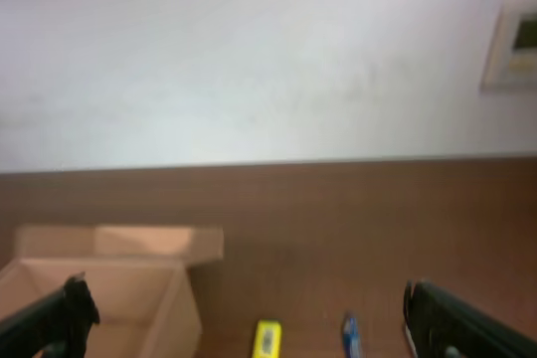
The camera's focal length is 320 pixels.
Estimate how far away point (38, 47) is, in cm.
61.5
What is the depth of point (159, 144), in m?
0.697
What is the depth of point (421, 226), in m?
0.476
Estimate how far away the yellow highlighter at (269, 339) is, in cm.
33.2
